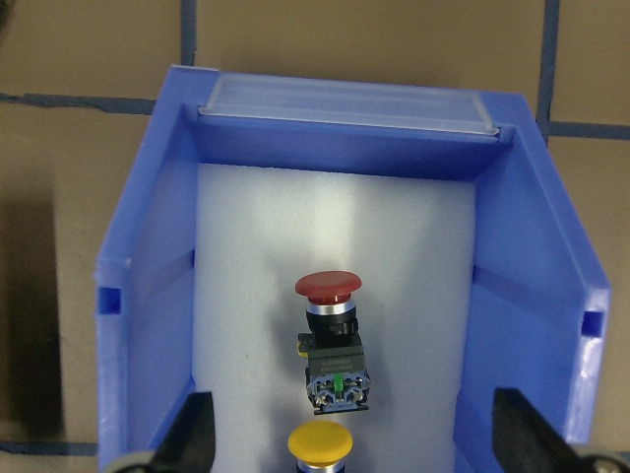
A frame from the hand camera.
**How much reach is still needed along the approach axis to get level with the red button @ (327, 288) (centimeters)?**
9.9 cm

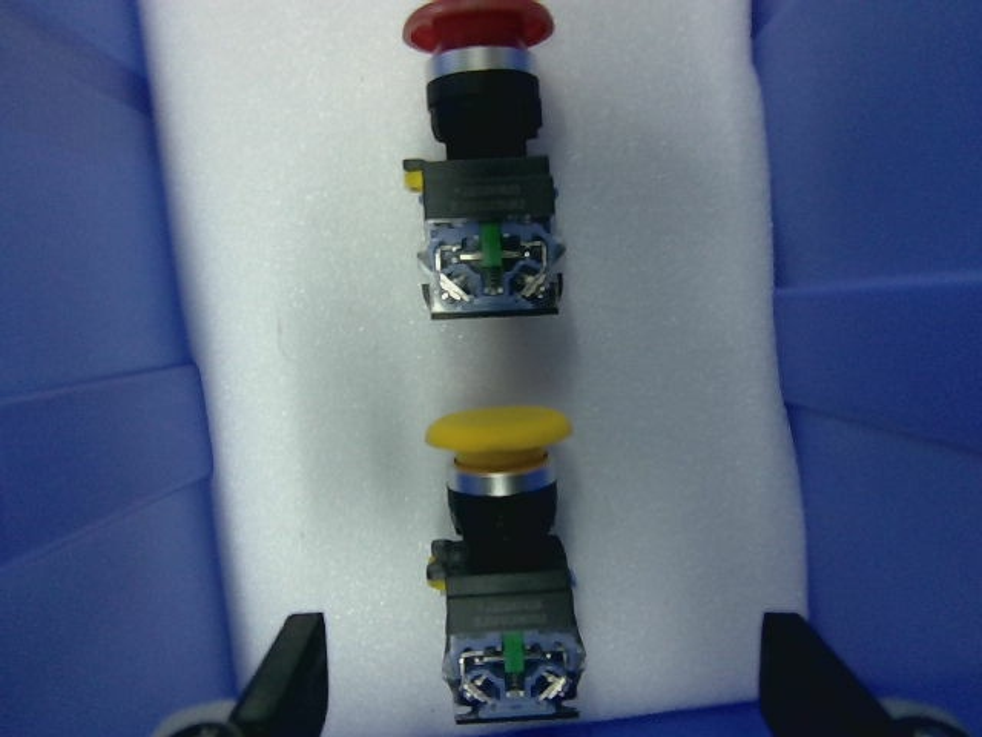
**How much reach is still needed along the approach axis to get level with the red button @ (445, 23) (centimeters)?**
2.8 cm

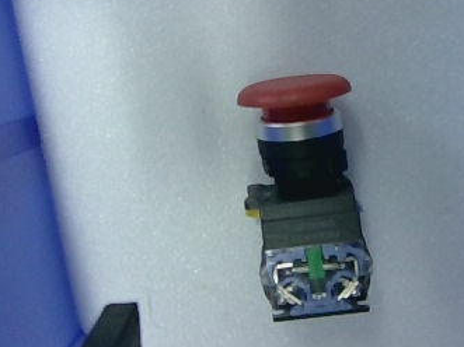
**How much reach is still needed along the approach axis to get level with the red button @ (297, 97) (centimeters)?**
5.1 cm

